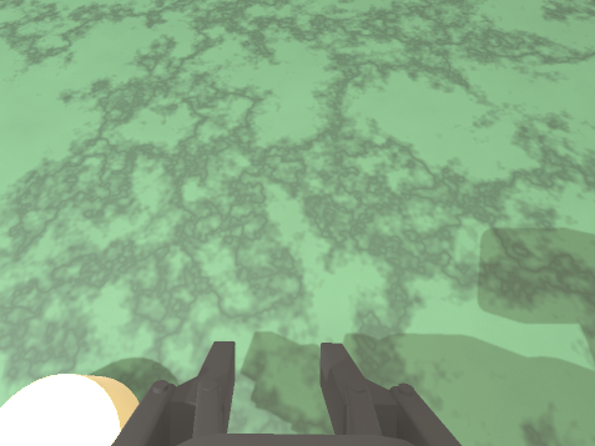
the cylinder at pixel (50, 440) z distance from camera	117 millimeters
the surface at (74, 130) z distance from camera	213 millimeters
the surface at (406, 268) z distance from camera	184 millimeters
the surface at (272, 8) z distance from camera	287 millimeters
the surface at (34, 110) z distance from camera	220 millimeters
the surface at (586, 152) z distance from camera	226 millimeters
